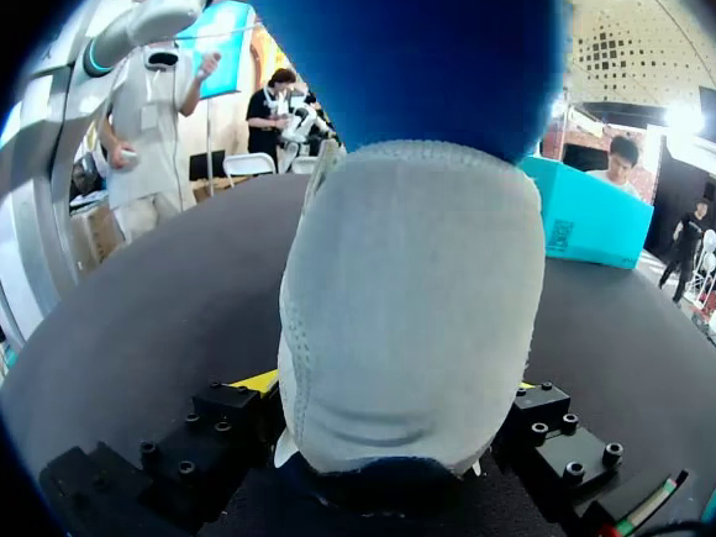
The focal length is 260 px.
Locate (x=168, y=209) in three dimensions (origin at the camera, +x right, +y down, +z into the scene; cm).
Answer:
(-78.2, -24.6, 83.8)

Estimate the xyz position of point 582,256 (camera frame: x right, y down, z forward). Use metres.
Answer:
(0.356, -0.024, 0.302)

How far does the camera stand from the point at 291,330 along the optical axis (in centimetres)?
5.5

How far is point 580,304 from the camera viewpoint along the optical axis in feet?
0.67

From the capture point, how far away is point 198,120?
2339 millimetres

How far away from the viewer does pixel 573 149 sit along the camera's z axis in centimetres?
363.9

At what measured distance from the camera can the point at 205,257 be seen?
0.27m

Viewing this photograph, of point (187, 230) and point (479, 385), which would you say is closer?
point (479, 385)

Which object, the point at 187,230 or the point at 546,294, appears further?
the point at 187,230

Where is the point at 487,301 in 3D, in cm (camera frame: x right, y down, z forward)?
(2.4, 0.6, 4.5)

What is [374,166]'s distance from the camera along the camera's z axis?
45mm

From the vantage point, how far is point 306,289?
0.05 m

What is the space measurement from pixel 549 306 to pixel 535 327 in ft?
0.16

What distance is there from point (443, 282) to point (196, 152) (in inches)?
136.10

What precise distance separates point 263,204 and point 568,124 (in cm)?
631.4

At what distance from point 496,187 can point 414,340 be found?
0.03 metres

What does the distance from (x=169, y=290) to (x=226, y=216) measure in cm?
23.5

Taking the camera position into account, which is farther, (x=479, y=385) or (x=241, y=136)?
(x=241, y=136)

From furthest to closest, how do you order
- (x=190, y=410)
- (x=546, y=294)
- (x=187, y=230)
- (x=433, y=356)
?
(x=187, y=230) > (x=546, y=294) > (x=190, y=410) > (x=433, y=356)

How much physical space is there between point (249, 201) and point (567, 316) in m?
0.56

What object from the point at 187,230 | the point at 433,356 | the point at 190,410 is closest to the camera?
the point at 433,356

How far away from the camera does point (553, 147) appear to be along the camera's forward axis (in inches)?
152.85

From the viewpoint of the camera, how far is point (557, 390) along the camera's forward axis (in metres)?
0.06
